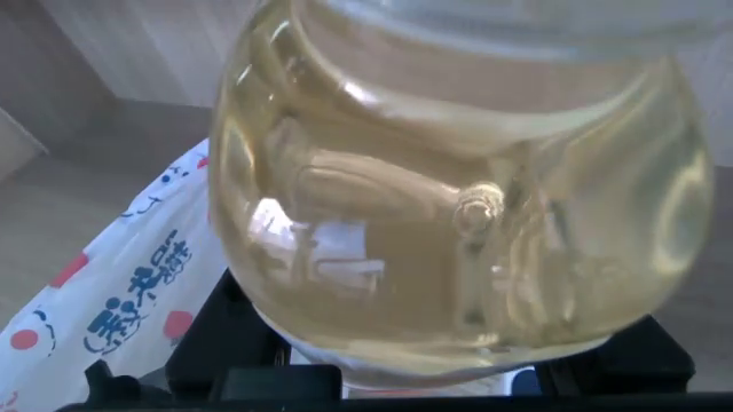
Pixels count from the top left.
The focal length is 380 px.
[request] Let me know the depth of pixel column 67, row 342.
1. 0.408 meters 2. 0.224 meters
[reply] 2. 0.224 meters
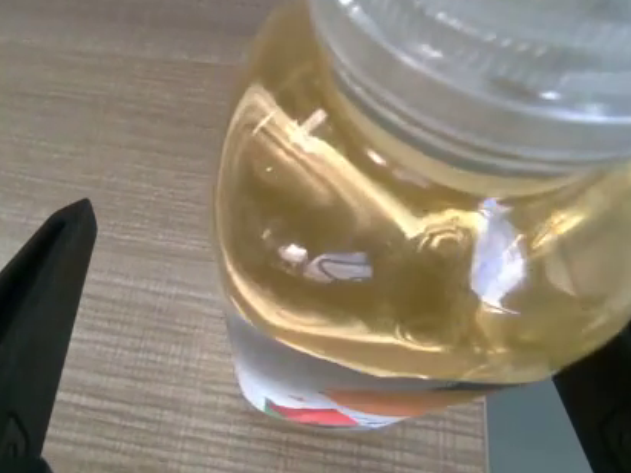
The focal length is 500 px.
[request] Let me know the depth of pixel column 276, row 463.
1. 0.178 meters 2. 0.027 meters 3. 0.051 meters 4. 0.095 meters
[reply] 1. 0.178 meters
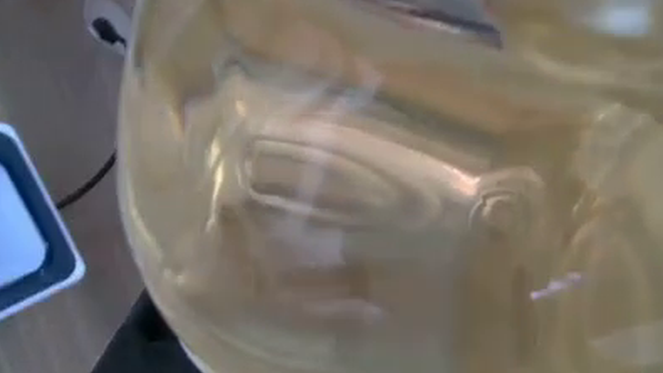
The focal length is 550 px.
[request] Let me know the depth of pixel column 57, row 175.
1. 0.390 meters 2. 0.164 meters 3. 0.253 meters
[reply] 1. 0.390 meters
